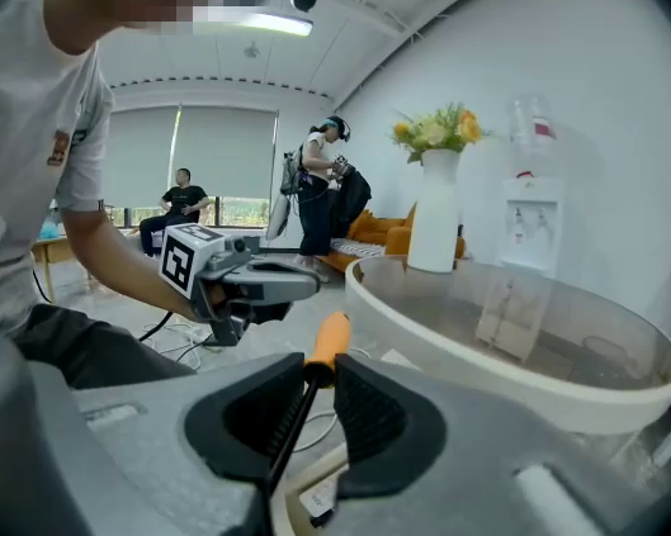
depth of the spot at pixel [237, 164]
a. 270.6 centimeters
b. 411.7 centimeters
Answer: a
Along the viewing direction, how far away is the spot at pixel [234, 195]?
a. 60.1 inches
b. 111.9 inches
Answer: b
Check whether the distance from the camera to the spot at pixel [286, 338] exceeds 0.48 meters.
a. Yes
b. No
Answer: a
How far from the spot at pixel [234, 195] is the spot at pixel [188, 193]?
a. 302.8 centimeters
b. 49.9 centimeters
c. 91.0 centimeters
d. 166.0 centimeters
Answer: c
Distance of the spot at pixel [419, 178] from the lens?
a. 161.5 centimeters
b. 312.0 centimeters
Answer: a
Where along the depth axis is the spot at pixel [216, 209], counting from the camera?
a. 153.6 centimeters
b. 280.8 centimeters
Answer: b
